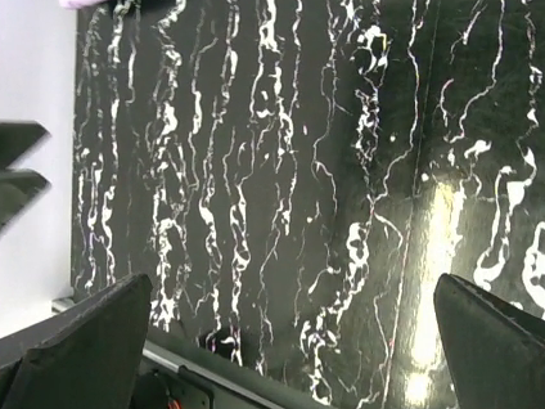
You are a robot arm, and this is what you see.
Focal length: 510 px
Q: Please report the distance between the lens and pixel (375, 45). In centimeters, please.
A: The depth is 48 centimeters.
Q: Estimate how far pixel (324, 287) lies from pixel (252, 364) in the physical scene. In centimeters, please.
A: About 15 centimeters apart.
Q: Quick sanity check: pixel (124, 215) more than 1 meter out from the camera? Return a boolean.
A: false
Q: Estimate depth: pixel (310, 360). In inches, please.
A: Approximately 22 inches.
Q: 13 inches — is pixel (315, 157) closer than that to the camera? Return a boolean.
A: false
